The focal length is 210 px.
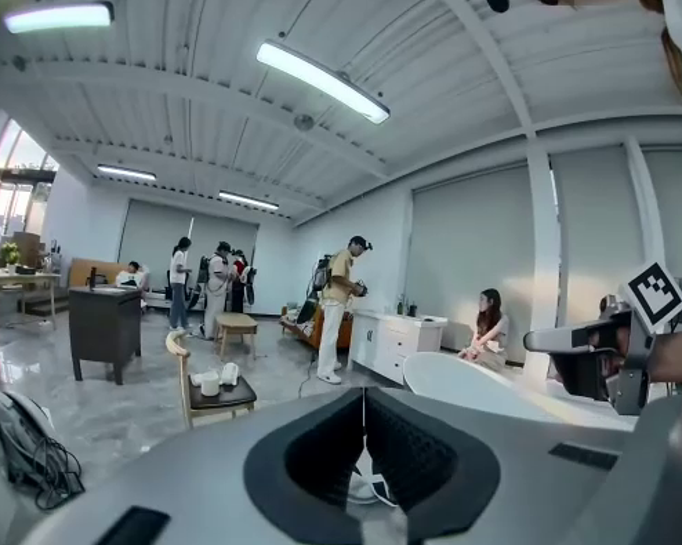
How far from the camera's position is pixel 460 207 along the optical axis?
7.383 ft

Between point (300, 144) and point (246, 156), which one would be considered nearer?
point (300, 144)

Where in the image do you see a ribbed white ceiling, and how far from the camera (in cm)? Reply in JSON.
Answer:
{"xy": [199, 126], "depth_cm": 227.9}

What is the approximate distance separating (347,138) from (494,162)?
182.2cm

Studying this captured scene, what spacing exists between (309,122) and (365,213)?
1.953m

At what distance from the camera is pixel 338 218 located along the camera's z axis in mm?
4216

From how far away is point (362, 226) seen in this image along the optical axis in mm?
3548

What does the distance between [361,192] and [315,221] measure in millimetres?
1847

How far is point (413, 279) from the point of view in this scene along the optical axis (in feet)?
8.751

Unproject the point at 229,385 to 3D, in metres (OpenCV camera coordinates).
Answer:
(-0.610, 0.597, 0.978)

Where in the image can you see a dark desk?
[105,333]

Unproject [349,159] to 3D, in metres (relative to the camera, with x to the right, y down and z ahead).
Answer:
(0.097, -1.494, 2.584)

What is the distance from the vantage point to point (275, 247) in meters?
5.330

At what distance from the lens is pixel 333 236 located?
4267 mm

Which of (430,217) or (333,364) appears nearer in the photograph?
(333,364)

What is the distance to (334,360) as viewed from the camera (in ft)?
7.309

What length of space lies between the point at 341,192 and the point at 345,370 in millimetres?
3221

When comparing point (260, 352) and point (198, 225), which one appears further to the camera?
point (198, 225)

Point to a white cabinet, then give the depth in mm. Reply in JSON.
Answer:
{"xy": [391, 344], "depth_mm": 1995}

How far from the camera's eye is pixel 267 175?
3742 millimetres
